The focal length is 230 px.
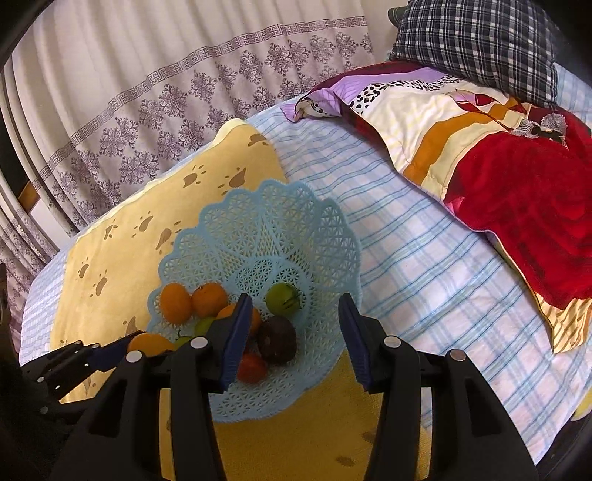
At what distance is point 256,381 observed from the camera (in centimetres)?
15.0

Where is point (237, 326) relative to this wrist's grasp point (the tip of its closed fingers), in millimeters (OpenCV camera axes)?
(-26, 0, -35)

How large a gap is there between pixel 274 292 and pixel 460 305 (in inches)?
6.18

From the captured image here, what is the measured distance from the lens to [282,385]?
140 mm

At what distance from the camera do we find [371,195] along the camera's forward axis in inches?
10.12

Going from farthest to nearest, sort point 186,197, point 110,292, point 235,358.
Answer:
point 186,197 → point 110,292 → point 235,358

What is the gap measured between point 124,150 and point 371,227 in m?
0.97

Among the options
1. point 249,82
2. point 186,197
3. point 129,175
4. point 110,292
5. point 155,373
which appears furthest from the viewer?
point 129,175

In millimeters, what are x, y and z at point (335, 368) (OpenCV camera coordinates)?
(31, 91, 146)

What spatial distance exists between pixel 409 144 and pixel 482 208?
0.409 ft

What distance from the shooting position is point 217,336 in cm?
8.5

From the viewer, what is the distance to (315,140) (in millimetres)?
387

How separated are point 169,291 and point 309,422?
0.17 m

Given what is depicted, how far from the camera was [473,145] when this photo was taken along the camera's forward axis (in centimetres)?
16.9

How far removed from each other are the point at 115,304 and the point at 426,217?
0.46 meters

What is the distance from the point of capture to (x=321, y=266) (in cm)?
19.5

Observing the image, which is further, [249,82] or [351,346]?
[249,82]

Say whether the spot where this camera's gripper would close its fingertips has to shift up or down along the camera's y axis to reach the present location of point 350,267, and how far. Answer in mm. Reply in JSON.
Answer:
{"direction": "up", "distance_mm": 20}

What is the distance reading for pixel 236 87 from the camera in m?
0.70

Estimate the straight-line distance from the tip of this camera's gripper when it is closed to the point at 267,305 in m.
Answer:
0.06

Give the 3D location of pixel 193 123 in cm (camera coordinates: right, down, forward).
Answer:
(-37.7, -45.2, 71.2)

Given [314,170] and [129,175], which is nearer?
[314,170]

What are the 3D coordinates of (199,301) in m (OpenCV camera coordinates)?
(-0.091, 0.057, 0.202)

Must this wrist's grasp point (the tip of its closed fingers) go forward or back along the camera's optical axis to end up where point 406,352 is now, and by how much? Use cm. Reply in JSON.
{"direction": "back", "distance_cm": 6.1}

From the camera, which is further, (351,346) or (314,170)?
(314,170)

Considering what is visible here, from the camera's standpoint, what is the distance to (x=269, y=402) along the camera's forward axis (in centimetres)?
12.3

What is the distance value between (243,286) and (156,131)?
81.8cm
